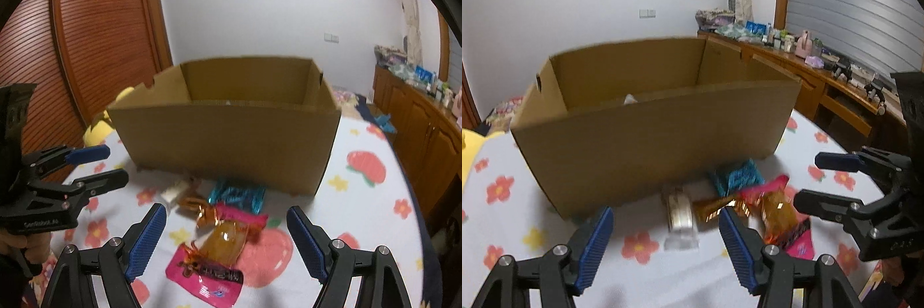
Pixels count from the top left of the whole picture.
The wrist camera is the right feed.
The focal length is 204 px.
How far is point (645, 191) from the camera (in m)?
0.215
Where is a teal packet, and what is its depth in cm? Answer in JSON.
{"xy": [737, 177], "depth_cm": 23.0}
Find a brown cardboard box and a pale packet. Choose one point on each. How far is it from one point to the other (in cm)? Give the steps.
Brown cardboard box: pixel (655, 142), depth ~ 17.2 cm
Pale packet: pixel (681, 221), depth ~ 18.8 cm
Gap in the image plane ~ 7.8 cm
Depth gap = 18.8 - 17.2 = 1.6 cm
Distance = sqrt(gap in the image plane**2 + depth gap**2) = sqrt(7.8**2 + 1.6**2) = 8.0 cm
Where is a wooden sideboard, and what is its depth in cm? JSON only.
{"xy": [834, 82], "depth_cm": 85.0}
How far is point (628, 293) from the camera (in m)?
0.145
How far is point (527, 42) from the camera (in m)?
1.320
